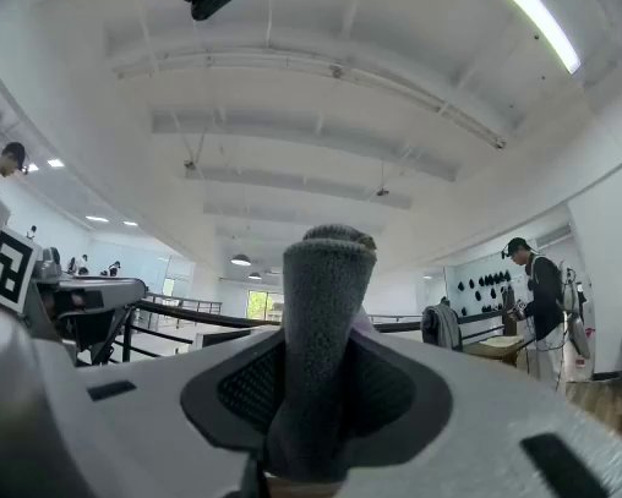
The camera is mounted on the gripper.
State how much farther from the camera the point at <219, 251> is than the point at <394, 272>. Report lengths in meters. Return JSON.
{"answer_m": 1.14}

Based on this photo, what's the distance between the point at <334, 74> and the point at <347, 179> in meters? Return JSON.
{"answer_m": 2.28}

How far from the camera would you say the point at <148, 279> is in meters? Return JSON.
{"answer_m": 4.77}

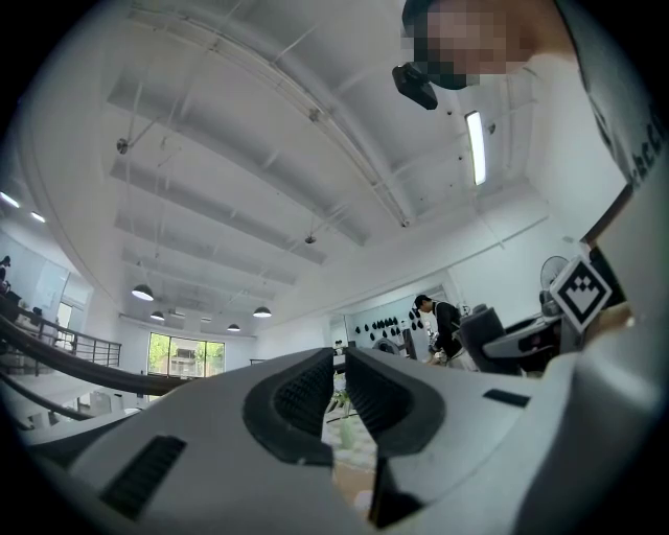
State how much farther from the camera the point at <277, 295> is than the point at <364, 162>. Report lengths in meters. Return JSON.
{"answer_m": 3.86}

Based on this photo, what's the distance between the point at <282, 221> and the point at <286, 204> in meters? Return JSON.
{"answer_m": 0.47}

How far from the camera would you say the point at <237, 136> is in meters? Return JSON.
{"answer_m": 1.61}

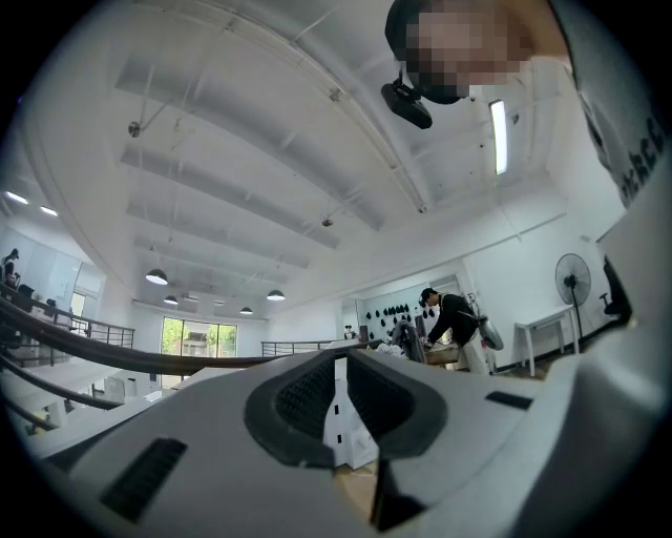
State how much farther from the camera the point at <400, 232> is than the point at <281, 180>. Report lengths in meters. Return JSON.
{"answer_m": 0.89}

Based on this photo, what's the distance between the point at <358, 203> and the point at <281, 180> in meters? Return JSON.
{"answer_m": 1.56}

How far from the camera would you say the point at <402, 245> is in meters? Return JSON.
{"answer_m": 3.37}

